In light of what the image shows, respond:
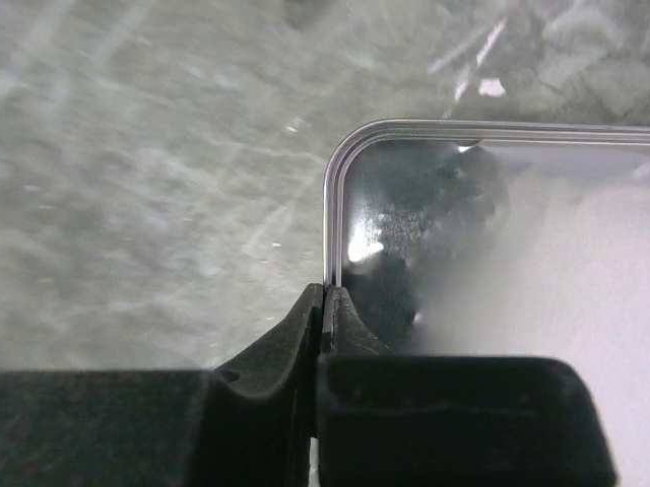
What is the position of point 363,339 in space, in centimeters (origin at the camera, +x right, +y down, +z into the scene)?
(0.8, 2.0, 9.4)

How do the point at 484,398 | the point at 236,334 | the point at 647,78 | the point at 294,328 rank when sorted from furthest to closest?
the point at 236,334 → the point at 647,78 → the point at 294,328 → the point at 484,398

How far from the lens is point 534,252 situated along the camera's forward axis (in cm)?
15.3

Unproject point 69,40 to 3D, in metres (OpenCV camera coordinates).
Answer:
(-0.112, -0.090, 0.198)

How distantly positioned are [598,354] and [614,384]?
0.041ft

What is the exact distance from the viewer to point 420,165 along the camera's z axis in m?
0.158

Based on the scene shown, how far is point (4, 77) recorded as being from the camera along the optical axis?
0.209 metres

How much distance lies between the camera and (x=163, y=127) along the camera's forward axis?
19.1cm

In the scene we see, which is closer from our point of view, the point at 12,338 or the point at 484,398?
the point at 484,398

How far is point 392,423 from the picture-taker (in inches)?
1.20

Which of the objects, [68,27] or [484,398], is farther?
[68,27]

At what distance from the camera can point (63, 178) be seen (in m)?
0.208

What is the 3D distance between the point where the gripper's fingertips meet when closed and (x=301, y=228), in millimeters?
41

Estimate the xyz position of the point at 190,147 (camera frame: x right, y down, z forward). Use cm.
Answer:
(-5.7, -4.1, 18.9)

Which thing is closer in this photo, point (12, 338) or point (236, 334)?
point (236, 334)

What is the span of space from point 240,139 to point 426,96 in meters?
0.076

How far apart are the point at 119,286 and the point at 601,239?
0.661 ft

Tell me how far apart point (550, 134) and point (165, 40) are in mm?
157

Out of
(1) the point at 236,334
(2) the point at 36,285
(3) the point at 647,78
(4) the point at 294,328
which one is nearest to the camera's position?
(4) the point at 294,328

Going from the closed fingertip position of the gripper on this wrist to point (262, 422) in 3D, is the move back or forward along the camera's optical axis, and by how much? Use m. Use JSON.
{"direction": "back", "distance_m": 0.101}

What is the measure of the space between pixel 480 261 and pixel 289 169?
0.082 m

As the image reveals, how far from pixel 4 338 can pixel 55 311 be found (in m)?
0.037

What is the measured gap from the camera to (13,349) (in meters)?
0.230

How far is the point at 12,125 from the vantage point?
0.212 meters

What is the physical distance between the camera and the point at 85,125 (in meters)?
0.201

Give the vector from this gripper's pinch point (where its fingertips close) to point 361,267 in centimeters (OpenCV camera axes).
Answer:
(1.2, -0.9, 1.8)

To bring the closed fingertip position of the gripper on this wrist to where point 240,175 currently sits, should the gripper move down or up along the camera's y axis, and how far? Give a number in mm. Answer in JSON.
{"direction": "up", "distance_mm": 46}
